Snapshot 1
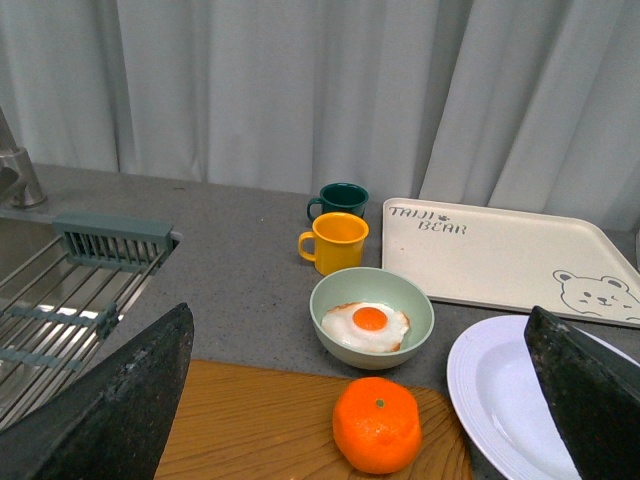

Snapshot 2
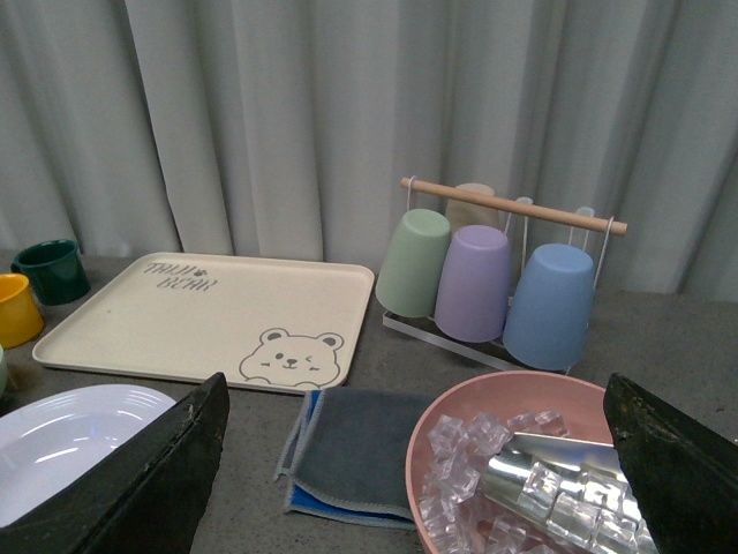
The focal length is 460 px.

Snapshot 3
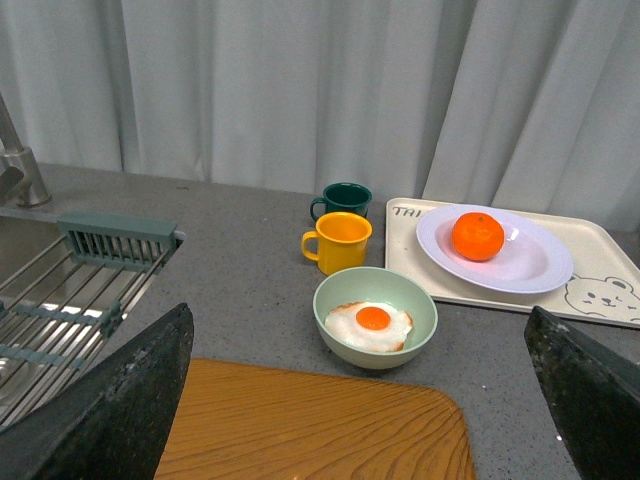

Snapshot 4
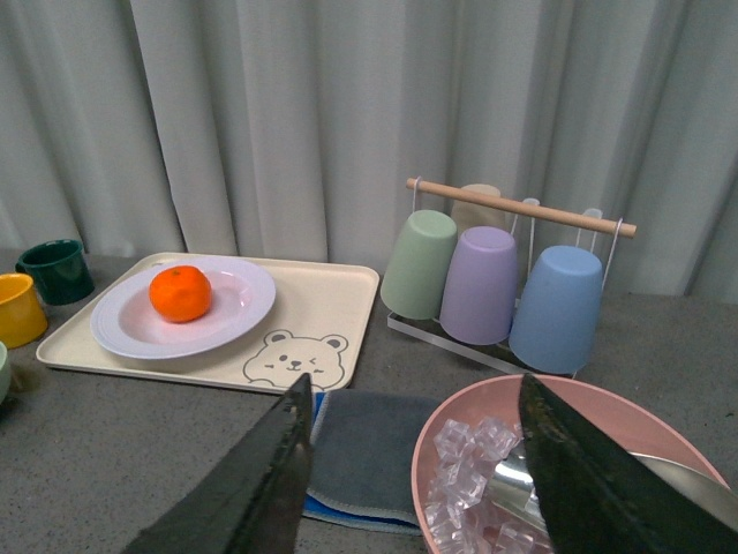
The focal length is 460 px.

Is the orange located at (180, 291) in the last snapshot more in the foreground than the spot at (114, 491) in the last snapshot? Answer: Nope.
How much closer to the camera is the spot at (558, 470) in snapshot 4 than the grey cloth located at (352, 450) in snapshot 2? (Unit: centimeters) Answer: 32.8cm.
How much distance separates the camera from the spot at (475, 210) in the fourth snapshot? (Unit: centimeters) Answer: ~55.6cm.
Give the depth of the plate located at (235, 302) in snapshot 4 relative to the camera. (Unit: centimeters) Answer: ~64.2cm.
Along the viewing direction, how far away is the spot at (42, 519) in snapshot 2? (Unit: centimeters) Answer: ~6.1cm.
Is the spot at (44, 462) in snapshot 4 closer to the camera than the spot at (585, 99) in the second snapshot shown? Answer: Yep.
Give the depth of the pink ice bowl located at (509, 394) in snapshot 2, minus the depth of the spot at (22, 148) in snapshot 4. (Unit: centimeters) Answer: -29.6cm.
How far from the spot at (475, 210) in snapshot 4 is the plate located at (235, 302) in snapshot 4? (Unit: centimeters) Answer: ~34.7cm.
